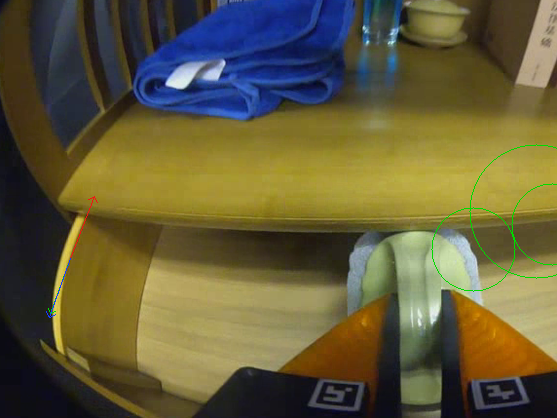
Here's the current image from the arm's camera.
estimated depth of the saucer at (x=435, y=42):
314 millimetres
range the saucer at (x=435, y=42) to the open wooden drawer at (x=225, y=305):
419 millimetres
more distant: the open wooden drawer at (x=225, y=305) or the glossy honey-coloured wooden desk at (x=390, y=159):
the open wooden drawer
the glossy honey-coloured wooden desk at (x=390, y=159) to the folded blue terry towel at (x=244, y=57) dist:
153 millimetres
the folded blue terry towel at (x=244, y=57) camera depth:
234 millimetres
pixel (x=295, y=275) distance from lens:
291 millimetres
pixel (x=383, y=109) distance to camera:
237 millimetres
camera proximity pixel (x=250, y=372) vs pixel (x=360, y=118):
pixel (x=250, y=372)
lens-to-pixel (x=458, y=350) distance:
84 millimetres
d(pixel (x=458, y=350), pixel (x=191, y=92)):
274 millimetres
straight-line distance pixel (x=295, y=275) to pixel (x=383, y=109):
184 millimetres
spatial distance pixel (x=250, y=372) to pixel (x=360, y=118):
215 millimetres
